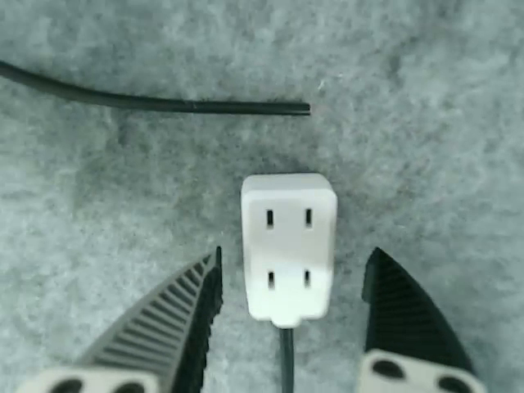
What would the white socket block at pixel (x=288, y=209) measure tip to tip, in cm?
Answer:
5.5cm
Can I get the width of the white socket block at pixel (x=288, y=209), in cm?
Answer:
2.9cm
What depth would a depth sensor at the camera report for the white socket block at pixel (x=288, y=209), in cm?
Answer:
11.4cm
